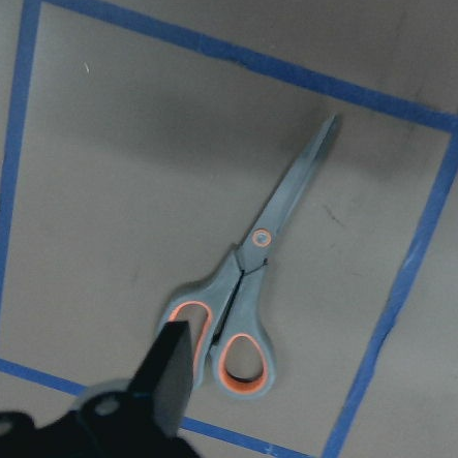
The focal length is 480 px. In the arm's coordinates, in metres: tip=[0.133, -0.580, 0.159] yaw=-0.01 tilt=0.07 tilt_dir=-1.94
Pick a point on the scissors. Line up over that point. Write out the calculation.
Scissors: at (225, 298)
Going straight down, the gripper lands at: (331, 218)
Error right in the image ≈ -0.064 m
Error up in the image ≈ -0.049 m
Image right, in the arm's axes = (cos(yaw), sin(yaw)) = (cos(-0.01), sin(-0.01)) = (1.000, -0.010)
Image up, in the arm's axes = (-sin(yaw), cos(yaw)) = (0.010, 1.000)
Move = error right * image right + error up * image up = -0.064 * (1.000, -0.010) + (-0.049) * (0.010, 1.000) = (-0.064, -0.048) m
New position = tip + move = (0.133, -0.580) + (-0.064, -0.048) = (0.069, -0.628) m
Distance to move = sqrt((-0.064)^2 + (-0.048)^2) = 0.080 m
Lined up before moving (within 0.02 m)? 0.080 >= 0.02, so no
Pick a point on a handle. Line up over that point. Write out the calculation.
Handle: at (242, 326)
Going straight down, the gripper lands at: (331, 218)
Error right in the image ≈ -0.054 m
Error up in the image ≈ -0.068 m
Image right, in the arm's axes = (cos(yaw), sin(yaw)) = (cos(-0.01), sin(-0.01)) = (1.000, -0.010)
Image up, in the arm's axes = (-sin(yaw), cos(yaw)) = (0.010, 1.000)
Move = error right * image right + error up * image up = -0.054 * (1.000, -0.010) + (-0.068) * (0.010, 1.000) = (-0.055, -0.067) m
New position = tip + move = (0.133, -0.580) + (-0.055, -0.067) = (0.078, -0.647) m
Distance to move = sqrt((-0.055)^2 + (-0.067)^2) = 0.087 m
Lined up before moving (within 0.02 m)? 0.087 >= 0.02, so no
